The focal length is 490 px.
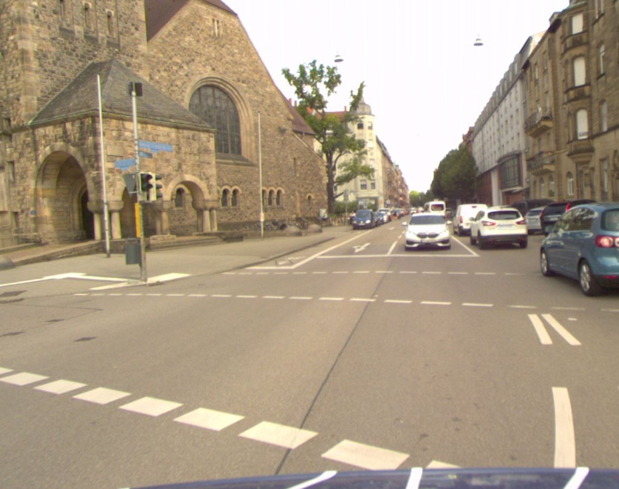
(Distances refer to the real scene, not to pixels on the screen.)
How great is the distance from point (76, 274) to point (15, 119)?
14289 mm

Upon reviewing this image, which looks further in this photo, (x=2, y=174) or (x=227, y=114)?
(x=227, y=114)

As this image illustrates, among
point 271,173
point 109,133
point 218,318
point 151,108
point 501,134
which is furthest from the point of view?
point 501,134

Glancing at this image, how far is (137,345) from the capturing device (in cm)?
771

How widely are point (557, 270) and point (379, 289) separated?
3.78 metres

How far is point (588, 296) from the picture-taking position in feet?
26.2

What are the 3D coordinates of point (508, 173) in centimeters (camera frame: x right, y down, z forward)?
(2482, -870, 5613)

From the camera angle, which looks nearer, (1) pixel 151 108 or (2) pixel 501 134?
(1) pixel 151 108

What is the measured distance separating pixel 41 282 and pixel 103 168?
265 inches

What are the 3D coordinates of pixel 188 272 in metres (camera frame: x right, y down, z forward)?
(-3.72, 0.90, 17.84)

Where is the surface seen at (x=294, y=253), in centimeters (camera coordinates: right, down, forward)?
(-37, 39, 2269)

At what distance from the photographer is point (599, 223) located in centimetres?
697

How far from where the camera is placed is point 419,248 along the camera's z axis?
18452 millimetres

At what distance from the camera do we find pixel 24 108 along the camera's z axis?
28.9 metres

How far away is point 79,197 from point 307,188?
930 inches

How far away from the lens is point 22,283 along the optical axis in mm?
17955

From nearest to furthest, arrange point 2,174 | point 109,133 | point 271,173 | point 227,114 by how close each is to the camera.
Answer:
point 109,133 < point 2,174 < point 227,114 < point 271,173

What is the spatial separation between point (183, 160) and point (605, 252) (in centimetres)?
2544

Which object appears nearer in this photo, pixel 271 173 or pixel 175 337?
pixel 175 337

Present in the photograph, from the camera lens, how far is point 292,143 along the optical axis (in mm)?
47422

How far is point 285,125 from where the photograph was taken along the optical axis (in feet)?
153

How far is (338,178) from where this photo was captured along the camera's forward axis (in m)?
72.9

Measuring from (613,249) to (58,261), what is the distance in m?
23.0
